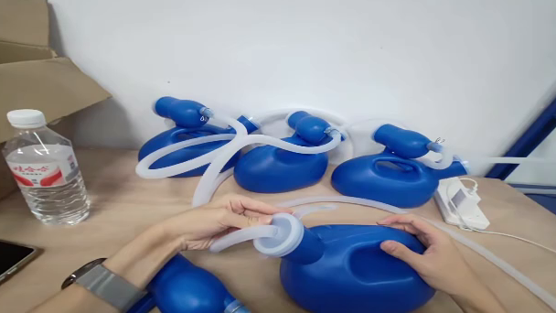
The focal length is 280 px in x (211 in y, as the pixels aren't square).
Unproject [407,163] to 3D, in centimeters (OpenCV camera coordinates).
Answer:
(26.1, 2.0, 57.0)

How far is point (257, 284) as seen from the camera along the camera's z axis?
37.7 cm

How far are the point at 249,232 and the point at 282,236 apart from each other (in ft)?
0.137

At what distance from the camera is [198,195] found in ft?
1.121

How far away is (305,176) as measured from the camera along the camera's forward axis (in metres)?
0.602

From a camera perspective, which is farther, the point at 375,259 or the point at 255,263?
the point at 255,263

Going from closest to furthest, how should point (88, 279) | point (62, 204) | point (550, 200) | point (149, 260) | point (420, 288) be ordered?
point (88, 279), point (149, 260), point (420, 288), point (62, 204), point (550, 200)

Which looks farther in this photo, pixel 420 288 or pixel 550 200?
pixel 550 200

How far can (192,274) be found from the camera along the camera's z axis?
1.048 feet

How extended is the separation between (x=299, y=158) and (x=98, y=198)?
0.377 metres

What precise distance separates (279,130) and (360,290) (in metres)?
0.466

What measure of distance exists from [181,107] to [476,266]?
2.064ft

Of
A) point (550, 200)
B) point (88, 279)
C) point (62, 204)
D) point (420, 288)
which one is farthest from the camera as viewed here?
point (550, 200)

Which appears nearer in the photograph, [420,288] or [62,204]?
[420,288]

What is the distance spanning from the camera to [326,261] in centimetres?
32.1

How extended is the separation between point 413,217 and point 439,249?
0.172 ft

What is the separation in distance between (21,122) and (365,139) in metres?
0.655

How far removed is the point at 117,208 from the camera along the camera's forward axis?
472mm

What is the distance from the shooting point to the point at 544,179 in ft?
3.007

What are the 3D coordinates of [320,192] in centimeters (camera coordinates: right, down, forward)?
(9.3, 10.4, 61.6)

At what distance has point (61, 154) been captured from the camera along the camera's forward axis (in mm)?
362

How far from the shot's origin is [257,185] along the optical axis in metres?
0.579

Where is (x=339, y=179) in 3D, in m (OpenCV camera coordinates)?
(0.136, 0.069, 0.625)
